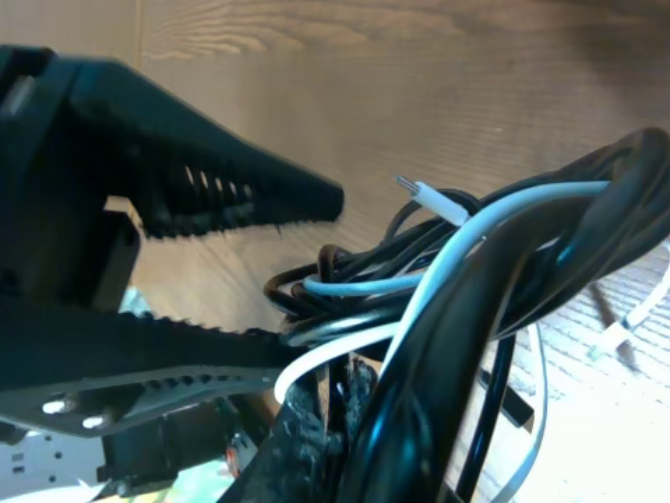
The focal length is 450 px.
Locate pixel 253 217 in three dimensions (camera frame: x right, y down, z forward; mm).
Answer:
(-27, -11, 146)

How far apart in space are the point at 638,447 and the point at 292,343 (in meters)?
0.188

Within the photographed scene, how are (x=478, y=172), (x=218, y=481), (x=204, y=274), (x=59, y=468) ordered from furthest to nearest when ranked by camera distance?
(x=204, y=274) > (x=218, y=481) > (x=59, y=468) > (x=478, y=172)

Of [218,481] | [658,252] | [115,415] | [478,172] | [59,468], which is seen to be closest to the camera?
[115,415]

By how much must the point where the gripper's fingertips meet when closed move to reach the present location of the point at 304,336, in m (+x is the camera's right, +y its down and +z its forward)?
(-0.005, -0.014, 0.014)

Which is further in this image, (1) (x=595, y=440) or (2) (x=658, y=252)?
(1) (x=595, y=440)

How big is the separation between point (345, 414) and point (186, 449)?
468 millimetres

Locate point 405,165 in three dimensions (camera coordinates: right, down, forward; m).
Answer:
(0.048, -0.059, 0.313)

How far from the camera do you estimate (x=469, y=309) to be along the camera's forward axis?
0.073 meters

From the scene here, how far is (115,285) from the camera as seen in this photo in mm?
147

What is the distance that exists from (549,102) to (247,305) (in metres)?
0.381

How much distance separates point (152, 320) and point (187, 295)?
608mm

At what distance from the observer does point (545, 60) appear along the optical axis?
233 millimetres

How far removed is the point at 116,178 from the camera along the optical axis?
0.136m

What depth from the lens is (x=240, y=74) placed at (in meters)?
0.508

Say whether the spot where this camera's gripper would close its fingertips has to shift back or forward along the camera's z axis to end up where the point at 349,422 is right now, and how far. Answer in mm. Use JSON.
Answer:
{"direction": "back", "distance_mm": 24}

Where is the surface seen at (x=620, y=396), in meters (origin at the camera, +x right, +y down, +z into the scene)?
(0.133, 0.067, 0.212)

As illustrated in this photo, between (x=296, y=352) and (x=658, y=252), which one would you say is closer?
(x=296, y=352)

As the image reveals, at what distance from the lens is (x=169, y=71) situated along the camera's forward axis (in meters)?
0.703

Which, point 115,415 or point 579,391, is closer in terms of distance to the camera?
point 115,415

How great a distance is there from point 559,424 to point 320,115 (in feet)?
0.947

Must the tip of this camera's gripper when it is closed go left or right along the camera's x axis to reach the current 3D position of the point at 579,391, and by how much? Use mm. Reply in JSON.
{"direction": "right", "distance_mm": 124}

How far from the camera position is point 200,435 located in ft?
1.604

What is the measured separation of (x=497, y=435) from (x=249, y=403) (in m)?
0.324

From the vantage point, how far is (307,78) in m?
0.402

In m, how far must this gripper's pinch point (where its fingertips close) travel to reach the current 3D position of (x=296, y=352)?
0.022

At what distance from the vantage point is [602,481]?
22.0cm
